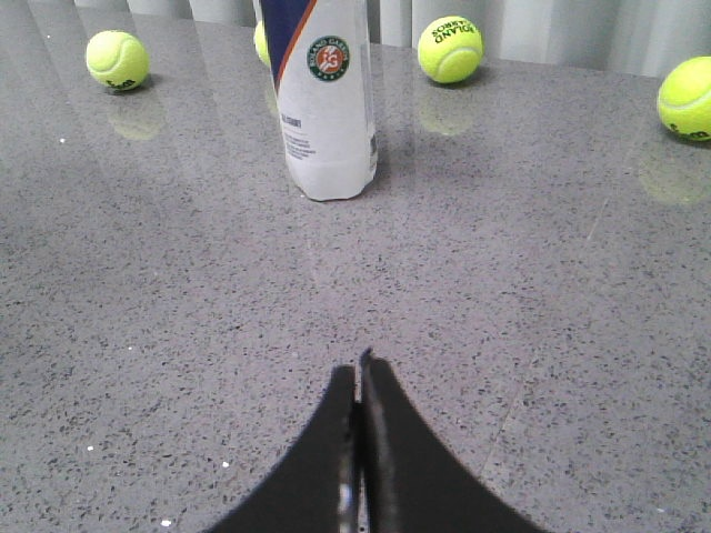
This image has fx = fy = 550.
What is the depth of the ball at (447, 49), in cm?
56.7
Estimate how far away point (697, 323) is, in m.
0.312
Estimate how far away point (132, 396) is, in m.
0.302
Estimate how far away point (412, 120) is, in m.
0.540
